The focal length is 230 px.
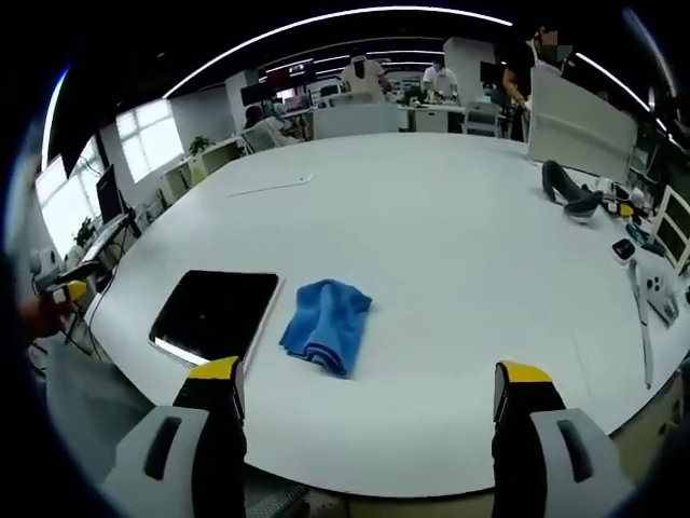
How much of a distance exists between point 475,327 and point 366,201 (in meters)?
0.32

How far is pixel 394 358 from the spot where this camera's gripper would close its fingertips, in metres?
0.09

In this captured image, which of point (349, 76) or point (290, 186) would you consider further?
point (349, 76)

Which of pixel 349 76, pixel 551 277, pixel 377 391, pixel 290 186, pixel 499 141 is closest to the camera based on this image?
pixel 377 391

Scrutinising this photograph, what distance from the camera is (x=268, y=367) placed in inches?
8.13

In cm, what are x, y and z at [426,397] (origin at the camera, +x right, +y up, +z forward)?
(6.1, -11.9, 16.8)

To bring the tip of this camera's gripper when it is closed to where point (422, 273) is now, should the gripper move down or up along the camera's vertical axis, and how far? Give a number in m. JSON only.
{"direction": "up", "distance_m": 0.042}

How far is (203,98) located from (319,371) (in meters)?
6.31

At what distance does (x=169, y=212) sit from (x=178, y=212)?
0.361ft

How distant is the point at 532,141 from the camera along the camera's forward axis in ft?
1.78

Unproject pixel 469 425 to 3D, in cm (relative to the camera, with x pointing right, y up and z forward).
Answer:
(9.7, -14.0, 13.9)

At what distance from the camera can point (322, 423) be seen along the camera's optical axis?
16.1 centimetres

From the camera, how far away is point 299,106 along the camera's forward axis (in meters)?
2.48

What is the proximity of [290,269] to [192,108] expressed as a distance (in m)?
5.89

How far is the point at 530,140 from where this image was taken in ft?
1.78

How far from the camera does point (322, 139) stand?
40.72 inches

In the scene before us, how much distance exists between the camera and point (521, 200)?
388 mm

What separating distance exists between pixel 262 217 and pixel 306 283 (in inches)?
9.71

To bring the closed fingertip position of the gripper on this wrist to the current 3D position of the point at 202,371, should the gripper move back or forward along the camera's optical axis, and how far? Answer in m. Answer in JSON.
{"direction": "back", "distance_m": 0.051}

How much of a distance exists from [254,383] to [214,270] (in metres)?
0.24

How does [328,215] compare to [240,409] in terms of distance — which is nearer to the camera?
[240,409]

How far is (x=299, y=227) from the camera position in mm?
399

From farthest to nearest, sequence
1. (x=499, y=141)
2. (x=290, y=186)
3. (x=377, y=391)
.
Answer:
(x=499, y=141)
(x=290, y=186)
(x=377, y=391)

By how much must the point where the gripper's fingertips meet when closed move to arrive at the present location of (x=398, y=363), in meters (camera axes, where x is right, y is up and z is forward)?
(0.028, -0.040, 0.070)

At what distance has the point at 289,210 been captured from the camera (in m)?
0.45

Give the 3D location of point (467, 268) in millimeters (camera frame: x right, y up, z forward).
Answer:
(145, -7, 273)

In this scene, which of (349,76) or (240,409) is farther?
(349,76)
